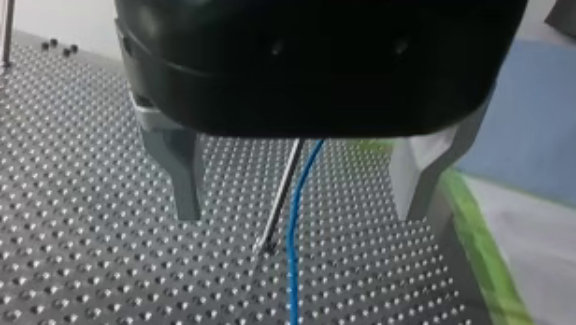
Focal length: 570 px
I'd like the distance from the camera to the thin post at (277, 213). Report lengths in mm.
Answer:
456
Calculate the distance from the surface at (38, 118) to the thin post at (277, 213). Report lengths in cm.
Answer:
27.7
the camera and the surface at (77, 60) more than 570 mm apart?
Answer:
yes
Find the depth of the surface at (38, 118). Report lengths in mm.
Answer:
561
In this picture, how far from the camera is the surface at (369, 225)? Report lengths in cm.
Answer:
56.9
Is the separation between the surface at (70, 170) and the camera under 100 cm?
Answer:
yes
